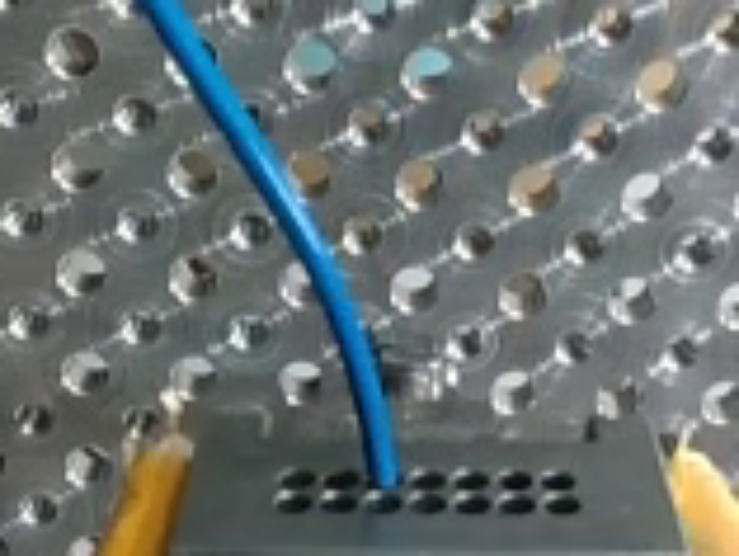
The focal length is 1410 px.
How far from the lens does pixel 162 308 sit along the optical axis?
261 mm

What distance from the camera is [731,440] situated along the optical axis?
270 mm

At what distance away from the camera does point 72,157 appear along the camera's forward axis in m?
0.251

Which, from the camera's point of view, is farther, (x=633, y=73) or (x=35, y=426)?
(x=35, y=426)

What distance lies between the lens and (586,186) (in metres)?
0.251

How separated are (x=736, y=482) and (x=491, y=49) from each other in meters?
0.099

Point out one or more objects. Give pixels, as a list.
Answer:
- connector (430, 534)

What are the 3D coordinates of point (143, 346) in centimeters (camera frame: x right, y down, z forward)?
(-4.2, 1.3, 26.4)

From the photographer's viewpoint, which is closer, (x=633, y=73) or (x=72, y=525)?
(x=633, y=73)

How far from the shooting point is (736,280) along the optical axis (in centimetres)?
25.8

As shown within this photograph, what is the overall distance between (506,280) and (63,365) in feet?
0.275

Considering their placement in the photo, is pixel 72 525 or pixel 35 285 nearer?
pixel 35 285

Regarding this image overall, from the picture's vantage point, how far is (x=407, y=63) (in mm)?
243

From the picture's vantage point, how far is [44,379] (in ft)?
0.874

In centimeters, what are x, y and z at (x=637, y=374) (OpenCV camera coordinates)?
(5.1, 1.8, 26.5)

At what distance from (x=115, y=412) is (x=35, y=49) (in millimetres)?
70

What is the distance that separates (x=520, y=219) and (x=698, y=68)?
40 millimetres

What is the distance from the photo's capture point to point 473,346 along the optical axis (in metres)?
0.265
